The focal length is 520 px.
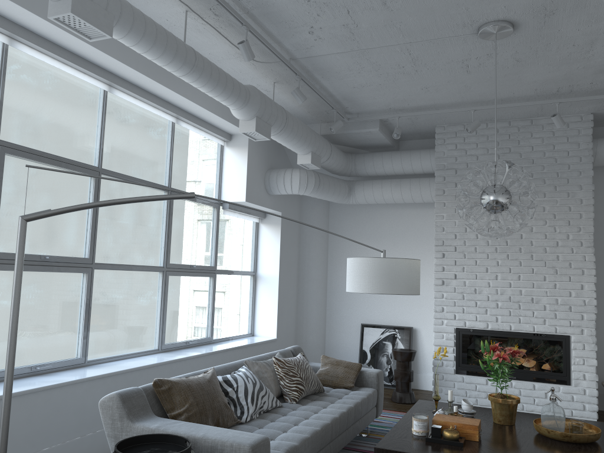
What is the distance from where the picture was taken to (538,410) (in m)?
5.52

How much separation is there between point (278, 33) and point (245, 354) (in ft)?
11.1

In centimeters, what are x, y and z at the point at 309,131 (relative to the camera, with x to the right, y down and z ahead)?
(8, -100, 552)

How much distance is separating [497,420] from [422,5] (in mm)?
2875

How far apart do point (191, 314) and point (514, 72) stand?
35201 millimetres

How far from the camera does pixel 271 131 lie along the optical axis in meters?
4.81

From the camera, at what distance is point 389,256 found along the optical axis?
6.93 m

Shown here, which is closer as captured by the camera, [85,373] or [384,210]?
[85,373]

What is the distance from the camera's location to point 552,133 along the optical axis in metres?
5.76

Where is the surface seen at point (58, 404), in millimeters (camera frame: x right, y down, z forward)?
(-1604, 1176, 3448)

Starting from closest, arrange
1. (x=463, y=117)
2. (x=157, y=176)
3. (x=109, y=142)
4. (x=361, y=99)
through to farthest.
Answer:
1. (x=361, y=99)
2. (x=463, y=117)
3. (x=109, y=142)
4. (x=157, y=176)

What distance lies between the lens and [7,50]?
348 centimetres

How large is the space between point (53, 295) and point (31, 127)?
6.05 m

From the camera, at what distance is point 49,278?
1915cm

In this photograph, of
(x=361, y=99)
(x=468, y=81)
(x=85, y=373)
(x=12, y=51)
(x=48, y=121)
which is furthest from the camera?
(x=48, y=121)

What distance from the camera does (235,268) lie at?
38.9m

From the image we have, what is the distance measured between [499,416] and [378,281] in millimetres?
1483

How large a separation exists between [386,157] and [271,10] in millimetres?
3211

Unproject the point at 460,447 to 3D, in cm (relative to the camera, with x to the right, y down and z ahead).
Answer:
(91, 127, 300)

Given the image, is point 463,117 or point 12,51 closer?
point 463,117

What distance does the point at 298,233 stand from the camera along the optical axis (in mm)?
7124

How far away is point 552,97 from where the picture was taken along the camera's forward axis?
17.1ft

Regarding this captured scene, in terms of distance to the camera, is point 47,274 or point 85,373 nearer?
point 85,373
